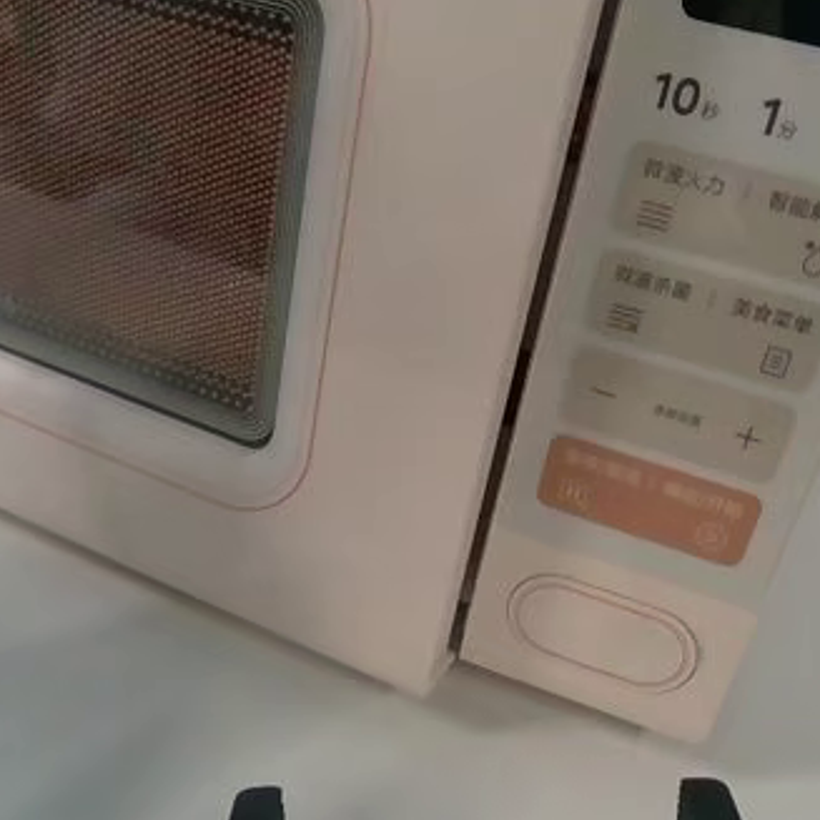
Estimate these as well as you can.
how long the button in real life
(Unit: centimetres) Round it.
Somewhere around 6 cm.
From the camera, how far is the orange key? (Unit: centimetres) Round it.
About 27 cm.
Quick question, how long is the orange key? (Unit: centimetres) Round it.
Looks like 6 cm.
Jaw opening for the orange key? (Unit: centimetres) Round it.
The orange key: about 2 cm.
